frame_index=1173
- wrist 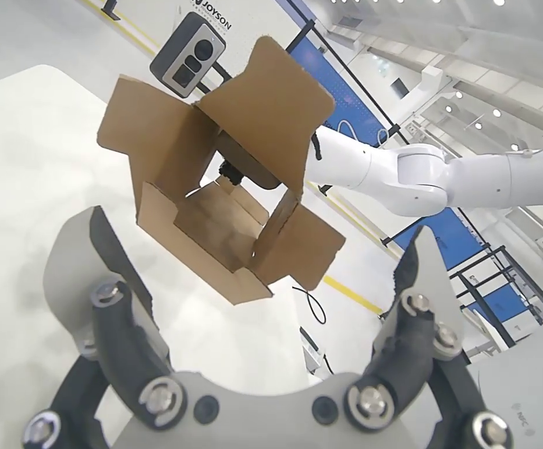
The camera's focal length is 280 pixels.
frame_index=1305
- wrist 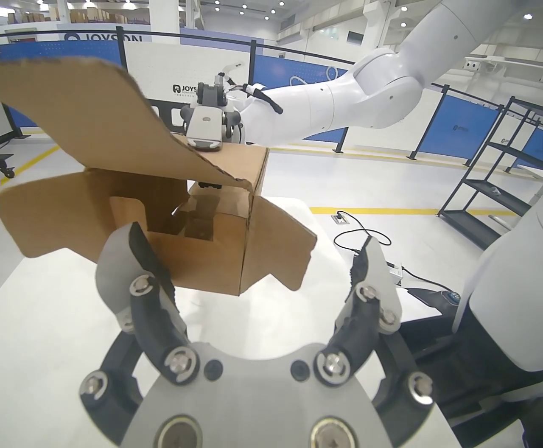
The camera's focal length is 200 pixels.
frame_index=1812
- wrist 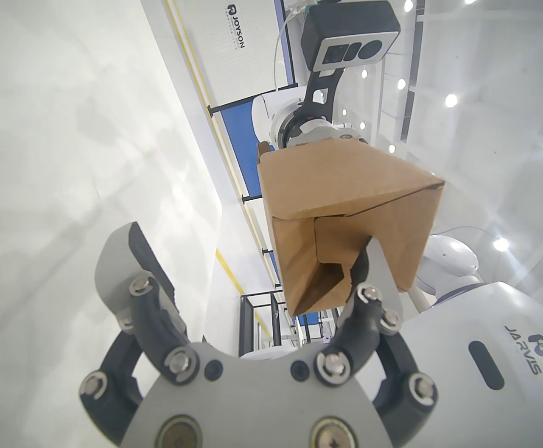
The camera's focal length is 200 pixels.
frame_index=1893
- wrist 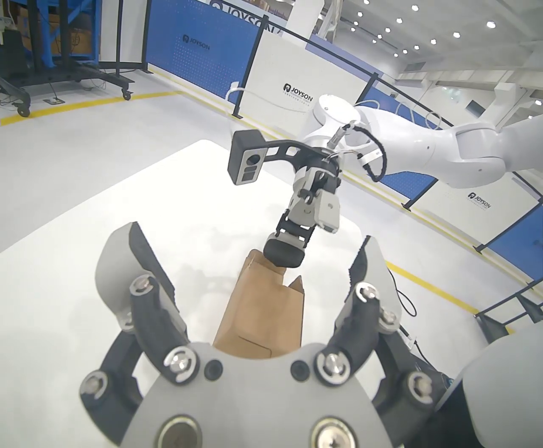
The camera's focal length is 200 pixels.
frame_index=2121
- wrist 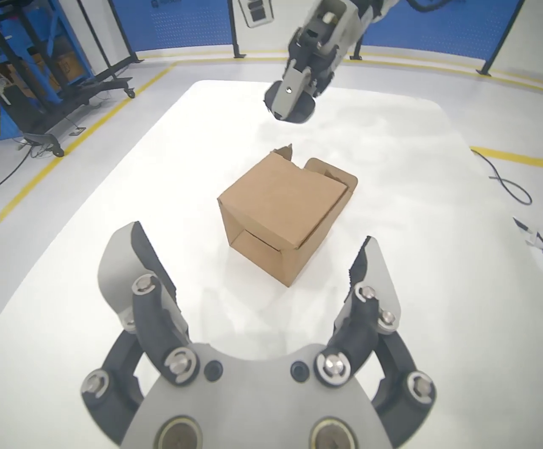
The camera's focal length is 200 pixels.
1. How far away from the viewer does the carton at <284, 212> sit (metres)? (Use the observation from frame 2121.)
It's about 0.16 meters away.
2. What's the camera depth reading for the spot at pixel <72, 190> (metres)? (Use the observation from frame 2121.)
Roughly 1.24 meters.
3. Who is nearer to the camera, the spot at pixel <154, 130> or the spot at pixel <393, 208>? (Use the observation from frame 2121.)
Looks like the spot at pixel <393, 208>.
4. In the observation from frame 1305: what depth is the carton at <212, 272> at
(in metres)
Looks like 0.12 meters.
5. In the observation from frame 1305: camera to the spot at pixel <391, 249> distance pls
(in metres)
The spot at pixel <391, 249> sits about 1.48 meters away.
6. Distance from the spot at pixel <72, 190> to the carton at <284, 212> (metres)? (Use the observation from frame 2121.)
That's roughly 1.64 meters.
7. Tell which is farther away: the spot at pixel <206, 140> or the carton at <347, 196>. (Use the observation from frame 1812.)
The spot at pixel <206, 140> is the farther one.
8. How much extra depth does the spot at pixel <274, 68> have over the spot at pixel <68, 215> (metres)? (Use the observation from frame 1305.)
Estimated 2.38 meters.
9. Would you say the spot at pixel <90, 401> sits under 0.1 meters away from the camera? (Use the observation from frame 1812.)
yes
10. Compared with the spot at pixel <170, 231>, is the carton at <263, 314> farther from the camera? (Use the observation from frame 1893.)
no
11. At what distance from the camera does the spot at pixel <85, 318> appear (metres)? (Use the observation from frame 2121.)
Looks like 0.19 meters.
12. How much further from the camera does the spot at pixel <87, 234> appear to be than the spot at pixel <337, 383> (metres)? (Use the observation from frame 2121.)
0.20 meters, approximately.
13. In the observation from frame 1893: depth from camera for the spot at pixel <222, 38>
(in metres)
Somewhere near 2.44 meters.
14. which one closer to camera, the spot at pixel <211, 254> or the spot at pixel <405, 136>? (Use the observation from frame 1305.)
I'd say the spot at pixel <211, 254>.
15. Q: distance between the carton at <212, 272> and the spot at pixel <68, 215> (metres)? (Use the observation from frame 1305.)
It comes to 0.08 meters.
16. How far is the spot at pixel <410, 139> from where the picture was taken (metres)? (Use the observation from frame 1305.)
3.31 meters, roughly.
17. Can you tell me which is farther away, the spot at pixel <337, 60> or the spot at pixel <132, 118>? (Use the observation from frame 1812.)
The spot at pixel <132, 118>, it's more distant.
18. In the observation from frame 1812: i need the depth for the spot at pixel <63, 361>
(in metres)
I'd say 0.14 meters.
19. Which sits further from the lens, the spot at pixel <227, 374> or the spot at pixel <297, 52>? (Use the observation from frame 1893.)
It would be the spot at pixel <297, 52>.
